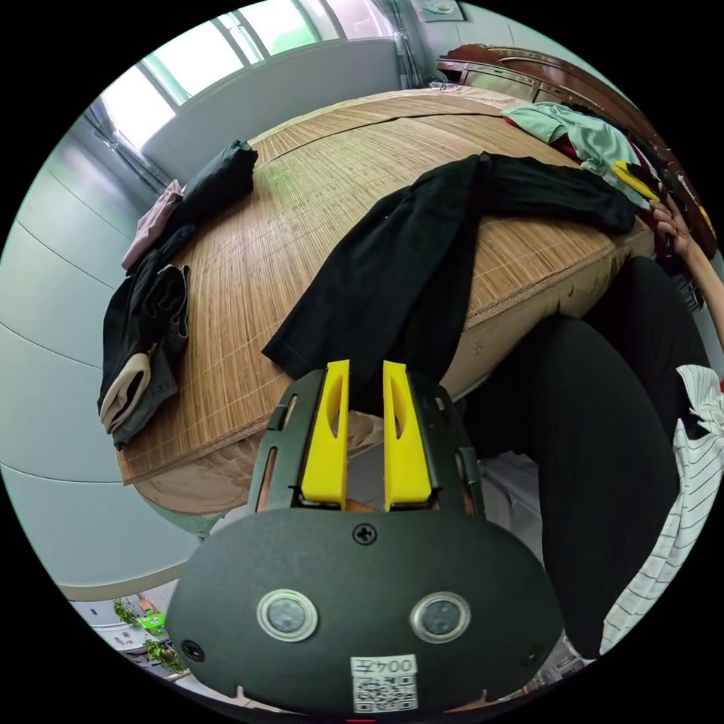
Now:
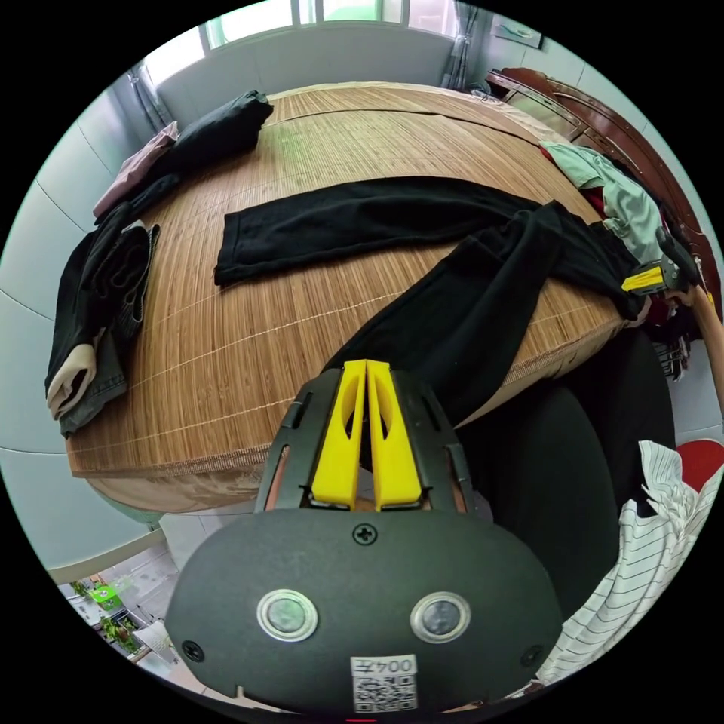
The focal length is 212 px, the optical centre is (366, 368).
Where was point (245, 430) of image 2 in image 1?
[276, 393]
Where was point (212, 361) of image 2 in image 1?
[248, 349]
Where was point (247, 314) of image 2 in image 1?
[271, 309]
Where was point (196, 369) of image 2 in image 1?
[236, 358]
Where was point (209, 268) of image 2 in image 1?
[237, 287]
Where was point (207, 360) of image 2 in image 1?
[244, 349]
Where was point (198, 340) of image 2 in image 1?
[236, 337]
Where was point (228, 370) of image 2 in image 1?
[260, 352]
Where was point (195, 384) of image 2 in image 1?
[236, 369]
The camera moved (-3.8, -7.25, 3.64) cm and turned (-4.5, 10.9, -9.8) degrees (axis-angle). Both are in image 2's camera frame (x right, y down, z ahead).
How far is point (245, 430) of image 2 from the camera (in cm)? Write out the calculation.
Same point in image 1: (276, 393)
Lens distortion: too large to triangulate
Depth: about 18.8 cm
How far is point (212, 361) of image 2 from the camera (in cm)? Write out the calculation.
Same point in image 1: (248, 349)
Lens distortion: too large to triangulate
Depth: about 20.3 cm
